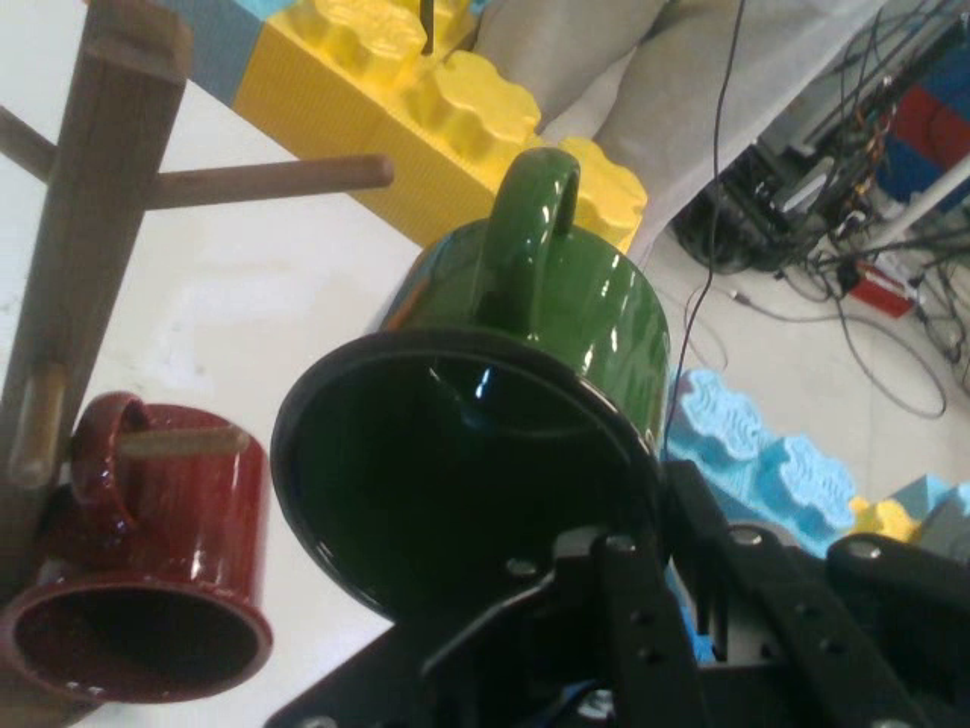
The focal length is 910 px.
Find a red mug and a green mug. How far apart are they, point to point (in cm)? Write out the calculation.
Red mug: pixel (140, 610), depth ≈ 42.3 cm
Green mug: pixel (456, 470), depth ≈ 23.0 cm
Gap in the image plane ≈ 17.4 cm
Depth gap = 42.3 - 23.0 = 19.3 cm
Distance = √(gap in the image plane² + depth gap²) = √(17.4² + 19.3²) = 26.0 cm
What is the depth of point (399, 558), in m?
0.22
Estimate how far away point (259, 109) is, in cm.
100.7
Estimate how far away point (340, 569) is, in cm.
21.5
